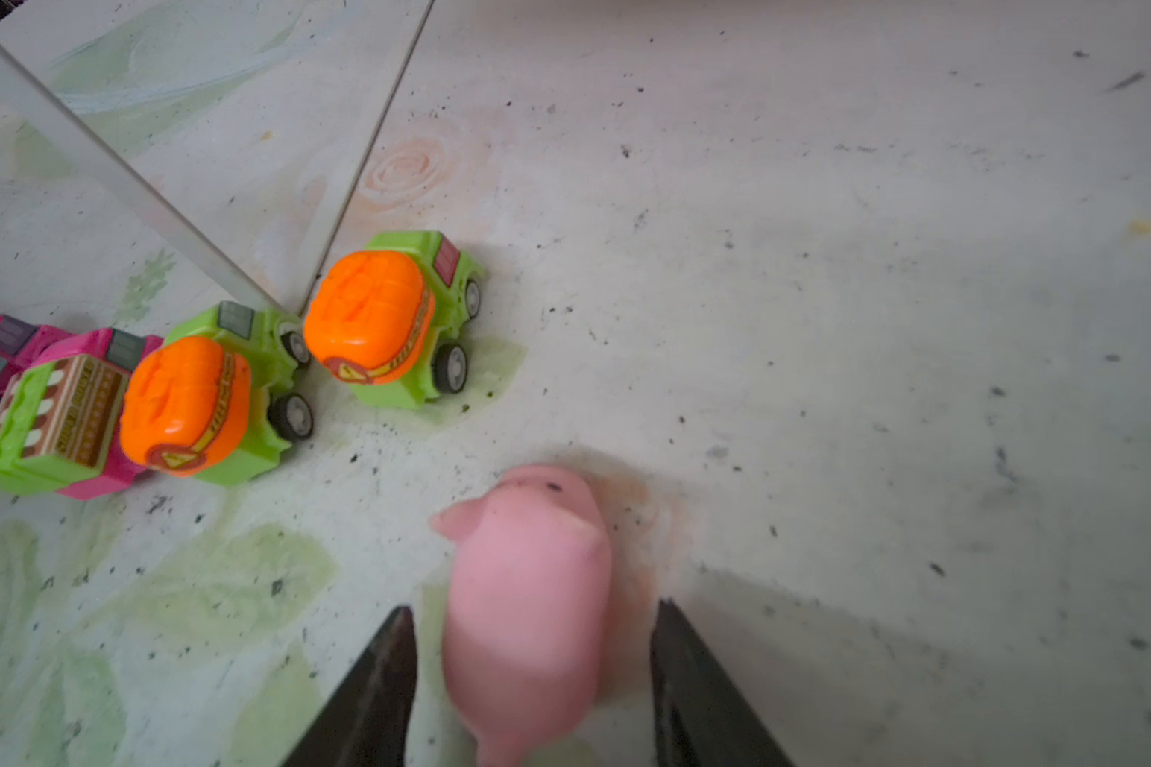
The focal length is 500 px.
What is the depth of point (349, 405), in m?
0.15
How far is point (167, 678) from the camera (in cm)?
12.1
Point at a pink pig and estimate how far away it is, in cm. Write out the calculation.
Position in the image: (524, 632)
Opposite edges: (445, 622), (605, 609)
Size in pixels = sqrt((605 - 445)^2 + (622 - 609)^2) = 161 px
Physical size ≈ 2.9 cm
Depth = focal length * physical size / size in pixels = 500 * 2.9 / 161 = 9.0 cm
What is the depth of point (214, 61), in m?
0.29
